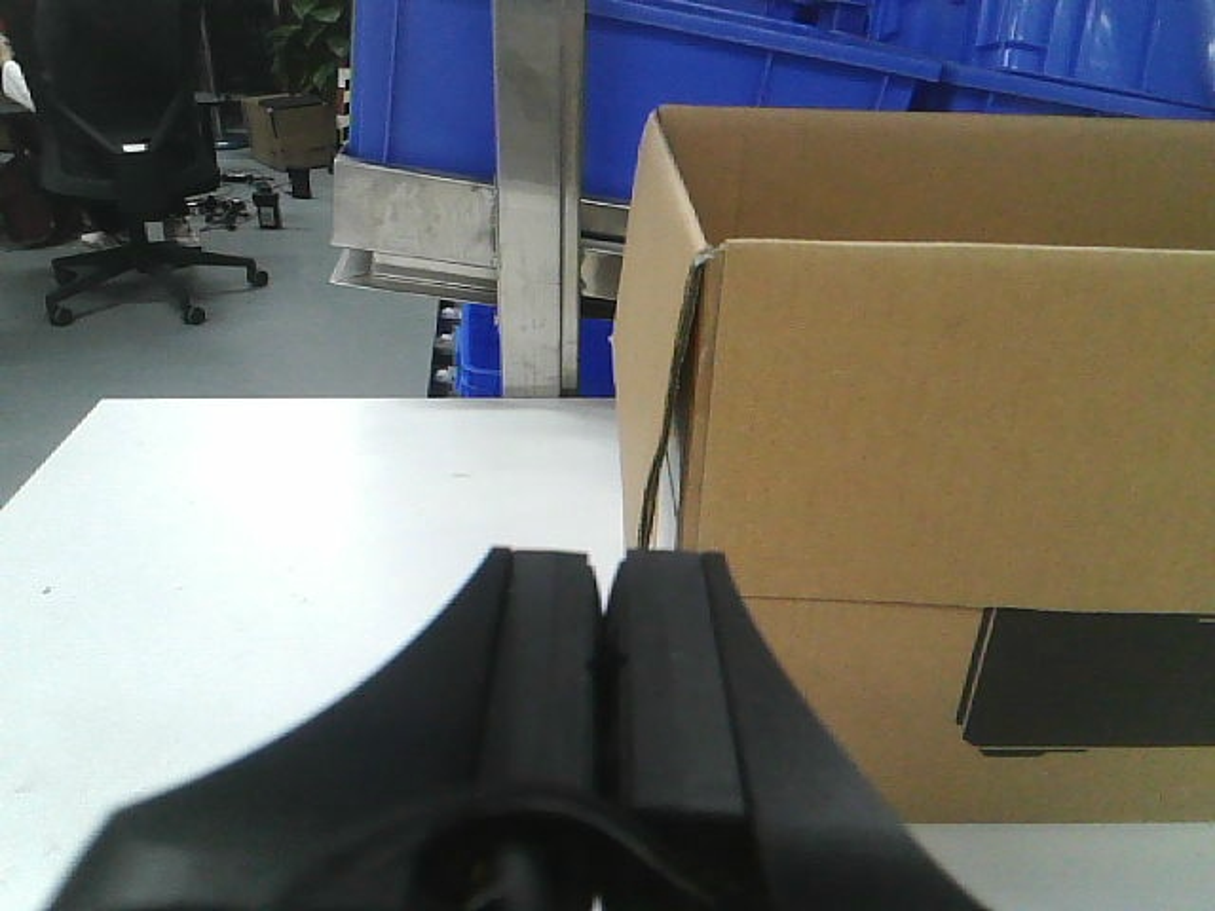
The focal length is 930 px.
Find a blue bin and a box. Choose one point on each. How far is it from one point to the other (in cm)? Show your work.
Blue bin: at (424, 52), depth ≈ 72.4 cm
Box: at (917, 336), depth ≈ 30.1 cm
Gap in the image plane ≈ 34.2 cm
Depth gap = 72.4 - 30.1 = 42.3 cm
Distance = √(gap in the image plane² + depth gap²) = √(34.2² + 42.3²) = 54.4 cm
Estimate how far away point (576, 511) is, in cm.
64.0
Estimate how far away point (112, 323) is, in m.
3.18
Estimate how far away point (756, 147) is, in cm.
54.2
